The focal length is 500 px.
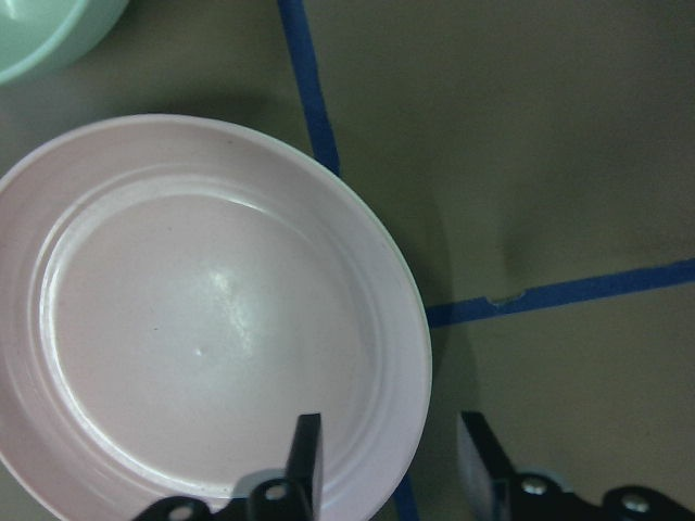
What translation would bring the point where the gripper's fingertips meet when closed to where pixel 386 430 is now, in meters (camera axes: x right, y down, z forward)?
(0.004, 0.021, 0.072)

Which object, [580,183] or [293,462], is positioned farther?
[580,183]

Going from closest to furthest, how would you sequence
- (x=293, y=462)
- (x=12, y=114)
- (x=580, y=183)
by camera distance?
(x=293, y=462) < (x=580, y=183) < (x=12, y=114)

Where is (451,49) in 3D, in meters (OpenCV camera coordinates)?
(0.044, -0.093, 0.221)

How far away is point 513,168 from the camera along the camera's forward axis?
22.8 centimetres

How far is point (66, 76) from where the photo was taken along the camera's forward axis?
240 mm

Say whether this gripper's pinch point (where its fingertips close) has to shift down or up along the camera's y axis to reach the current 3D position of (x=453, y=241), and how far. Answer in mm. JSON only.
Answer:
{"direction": "up", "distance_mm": 67}

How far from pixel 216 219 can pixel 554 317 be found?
0.545ft

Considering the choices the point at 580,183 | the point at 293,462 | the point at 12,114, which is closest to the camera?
the point at 293,462

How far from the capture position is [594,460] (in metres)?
0.256

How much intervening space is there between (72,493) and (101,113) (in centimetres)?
18.8

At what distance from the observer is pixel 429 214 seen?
0.236m

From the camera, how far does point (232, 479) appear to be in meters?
0.262

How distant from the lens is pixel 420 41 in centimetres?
22.2

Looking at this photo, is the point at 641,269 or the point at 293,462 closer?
the point at 293,462

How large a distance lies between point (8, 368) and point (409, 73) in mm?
240

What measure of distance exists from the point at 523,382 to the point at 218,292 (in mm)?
156

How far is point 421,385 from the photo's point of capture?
0.721 ft

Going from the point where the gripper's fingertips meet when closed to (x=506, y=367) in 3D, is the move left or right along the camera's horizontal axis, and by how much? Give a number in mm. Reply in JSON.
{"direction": "right", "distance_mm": 64}

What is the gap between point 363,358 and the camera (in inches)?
9.28

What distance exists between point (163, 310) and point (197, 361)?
3.1 cm

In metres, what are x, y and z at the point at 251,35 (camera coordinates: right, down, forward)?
(-0.046, -0.102, 0.227)

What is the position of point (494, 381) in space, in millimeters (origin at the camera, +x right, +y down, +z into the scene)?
(71, 61, 249)

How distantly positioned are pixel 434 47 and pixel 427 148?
44mm

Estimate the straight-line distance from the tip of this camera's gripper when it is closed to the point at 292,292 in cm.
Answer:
9.7

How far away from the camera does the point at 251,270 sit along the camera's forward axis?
0.786 ft
